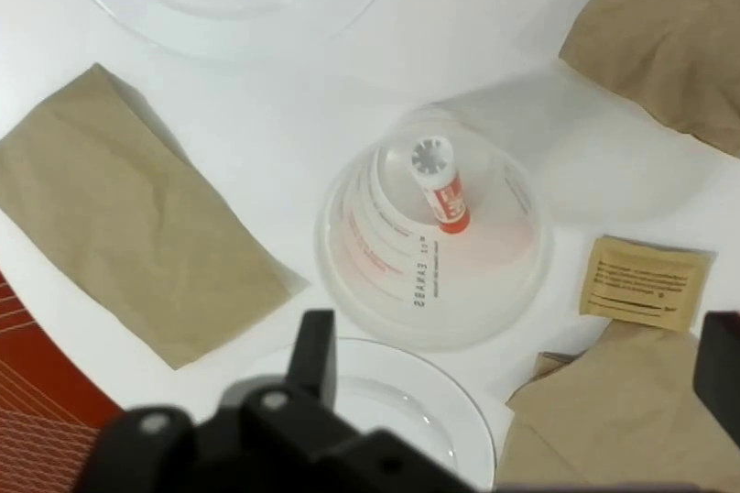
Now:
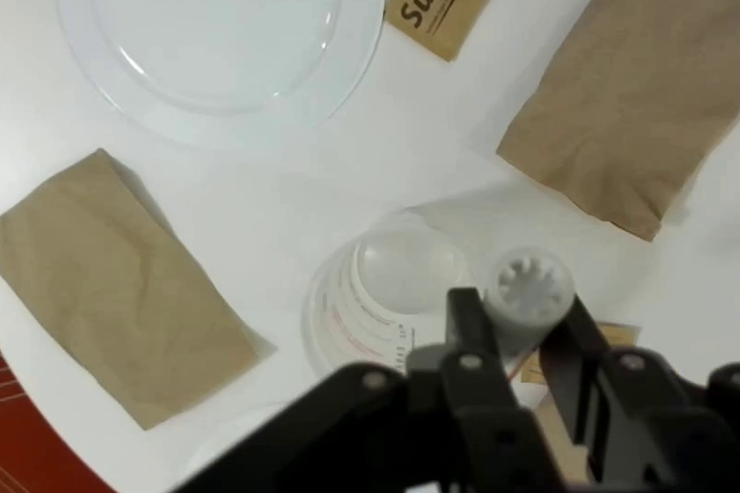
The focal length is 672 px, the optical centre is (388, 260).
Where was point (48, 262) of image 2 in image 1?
[51, 196]
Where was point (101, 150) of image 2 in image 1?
[97, 66]
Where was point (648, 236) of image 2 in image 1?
[737, 152]
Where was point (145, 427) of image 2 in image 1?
[174, 367]
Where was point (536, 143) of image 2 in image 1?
[606, 42]
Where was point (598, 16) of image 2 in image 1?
out of view
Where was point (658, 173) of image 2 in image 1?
out of view
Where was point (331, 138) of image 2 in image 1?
[361, 43]
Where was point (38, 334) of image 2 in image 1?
[51, 273]
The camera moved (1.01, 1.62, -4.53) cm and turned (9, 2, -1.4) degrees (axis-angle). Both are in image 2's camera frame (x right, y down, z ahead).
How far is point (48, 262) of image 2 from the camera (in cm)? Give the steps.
Same point in image 1: (51, 196)
Lens distortion: small
Without the rotation = (51, 196) rotated by (-9, -2, 1.4) degrees = (23, 293)
Disparity in y = 293 − 262 = 31 px
Pixels from centre = 293 − 260 = 33 px
Depth = (focal length × move down − pixels from centre × move ahead) / disparity = (672 × 1.62 − 33 × (-4.53)) / 31 = (1088.64 − (-149.49)) / 31 = 1238.13 / 31 = 39.9 cm
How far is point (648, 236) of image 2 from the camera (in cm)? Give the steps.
Same point in image 1: (737, 152)
Lens distortion: small
Without the rotation = (737, 152) rotated by (-9, -2, 1.4) degrees = (705, 267)
Disparity in x = 705 − 648 = 57 px
Pixels from centre = 705 − 388 = 317 px
Depth = (focal length × move right − pixels from centre × move ahead) / disparity = (672 × 1.01 − 317 × (-4.53)) / 57 = (678.72 − (-1436.01)) / 57 = 2114.73 / 57 = 37.1 cm
